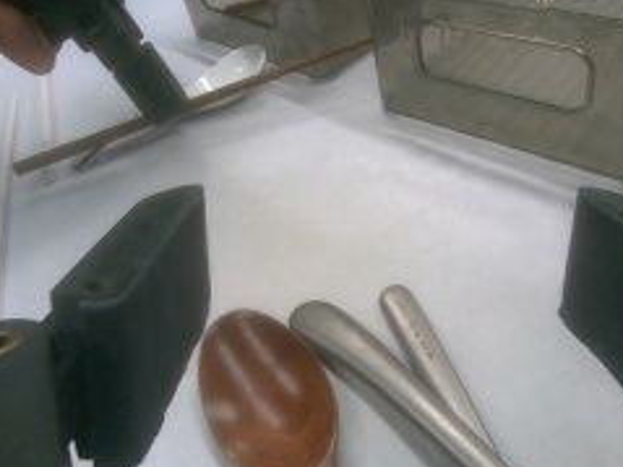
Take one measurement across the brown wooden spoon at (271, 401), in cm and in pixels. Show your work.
Real span ≈ 4.3 cm
Edge pixels: (202, 404), (335, 400)
Apparent span = √((335 − 202)² + (404 − 400)²) = 133 px
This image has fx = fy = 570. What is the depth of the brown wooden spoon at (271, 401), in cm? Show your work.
Distance = focal length × real span ÷ apparent span = 570 × 4.3 ÷ 133 = 18.4 cm
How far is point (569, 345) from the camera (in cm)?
20.0
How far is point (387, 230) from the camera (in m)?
0.256
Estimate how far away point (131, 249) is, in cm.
7.9
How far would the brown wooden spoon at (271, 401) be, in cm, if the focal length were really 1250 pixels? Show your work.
Distance = focal length × real span ÷ apparent span = 1250 × 4.3 ÷ 133 = 40.4 cm
